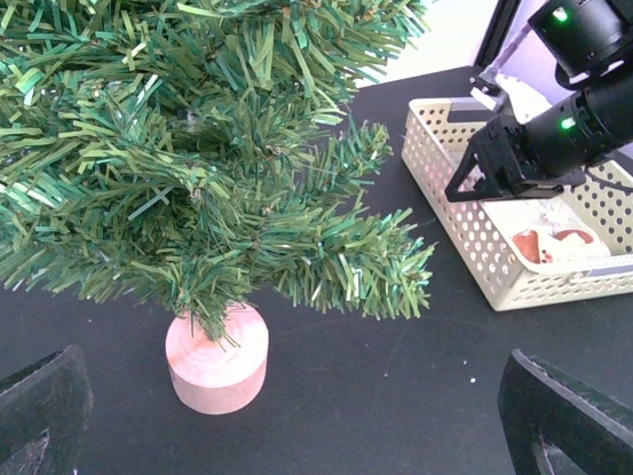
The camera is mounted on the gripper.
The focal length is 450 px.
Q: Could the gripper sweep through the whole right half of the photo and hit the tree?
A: No.
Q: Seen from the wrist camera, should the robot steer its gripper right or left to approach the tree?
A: Left.
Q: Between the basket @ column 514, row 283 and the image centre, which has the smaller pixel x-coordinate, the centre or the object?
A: The centre.
